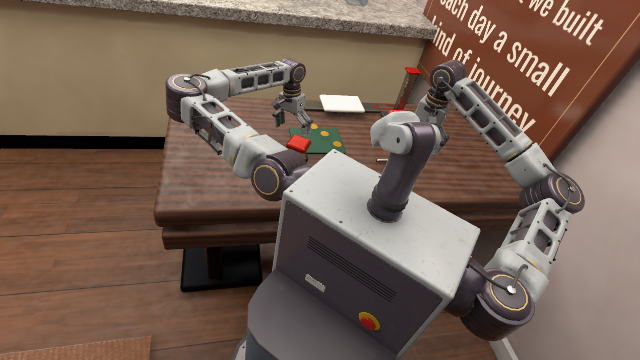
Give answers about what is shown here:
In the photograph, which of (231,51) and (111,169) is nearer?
(231,51)

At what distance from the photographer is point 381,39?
2.179 meters

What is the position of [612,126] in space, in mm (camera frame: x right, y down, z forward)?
(1034, -189, 1249)

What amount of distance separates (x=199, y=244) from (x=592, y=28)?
1555 mm

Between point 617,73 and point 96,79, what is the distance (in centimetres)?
241.9

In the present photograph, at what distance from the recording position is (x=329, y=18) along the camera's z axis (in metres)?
1.957

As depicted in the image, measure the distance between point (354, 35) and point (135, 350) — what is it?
197.9 centimetres

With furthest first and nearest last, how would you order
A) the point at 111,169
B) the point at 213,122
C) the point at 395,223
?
the point at 111,169 > the point at 213,122 > the point at 395,223

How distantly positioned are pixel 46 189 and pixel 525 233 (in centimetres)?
238.1

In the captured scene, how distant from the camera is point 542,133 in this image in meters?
1.439

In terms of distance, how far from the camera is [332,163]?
73.8 cm

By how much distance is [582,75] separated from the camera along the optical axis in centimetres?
127.4

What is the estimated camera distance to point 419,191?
4.533 feet

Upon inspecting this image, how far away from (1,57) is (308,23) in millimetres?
1613

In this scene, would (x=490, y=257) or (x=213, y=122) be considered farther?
(x=490, y=257)

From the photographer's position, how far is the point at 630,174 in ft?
3.925

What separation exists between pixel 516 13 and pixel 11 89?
2618 millimetres

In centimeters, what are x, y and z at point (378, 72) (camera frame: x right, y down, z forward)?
(38.8, -71.2, 234.1)

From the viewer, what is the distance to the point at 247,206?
1.183 metres

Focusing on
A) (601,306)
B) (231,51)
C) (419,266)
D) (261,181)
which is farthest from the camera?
(231,51)

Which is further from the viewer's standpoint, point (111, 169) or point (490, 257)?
point (111, 169)

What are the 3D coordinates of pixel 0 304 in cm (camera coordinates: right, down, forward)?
(-140.9, 54.9, 155.8)

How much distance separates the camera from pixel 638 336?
118.2 cm
